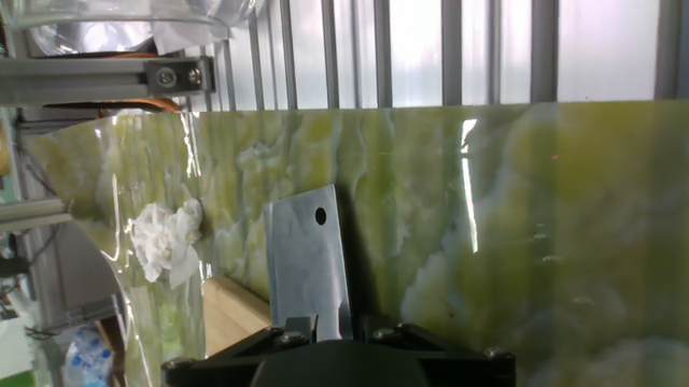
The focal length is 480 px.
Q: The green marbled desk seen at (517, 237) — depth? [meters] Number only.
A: 0.185
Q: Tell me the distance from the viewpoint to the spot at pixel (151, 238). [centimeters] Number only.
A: 49.7
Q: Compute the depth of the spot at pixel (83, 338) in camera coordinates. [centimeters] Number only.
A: 218.7
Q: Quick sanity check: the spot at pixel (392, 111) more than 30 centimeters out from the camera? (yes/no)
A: no
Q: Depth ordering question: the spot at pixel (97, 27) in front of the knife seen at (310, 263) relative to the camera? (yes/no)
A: no
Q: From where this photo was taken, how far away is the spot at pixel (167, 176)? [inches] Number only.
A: 18.9
